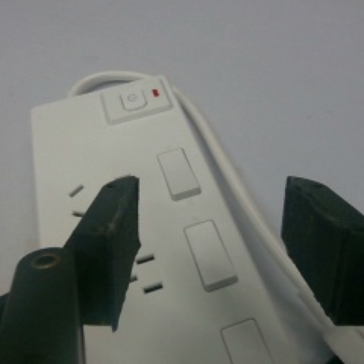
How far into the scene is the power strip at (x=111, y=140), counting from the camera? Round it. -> That's 18 cm.
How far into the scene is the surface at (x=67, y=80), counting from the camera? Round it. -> That's 24 cm.
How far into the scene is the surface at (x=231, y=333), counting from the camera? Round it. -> That's 12 cm.
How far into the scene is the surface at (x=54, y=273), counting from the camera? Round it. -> That's 6 cm.
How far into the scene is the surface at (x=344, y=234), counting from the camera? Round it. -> That's 7 cm.
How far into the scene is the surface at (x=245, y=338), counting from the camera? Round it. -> That's 12 cm.
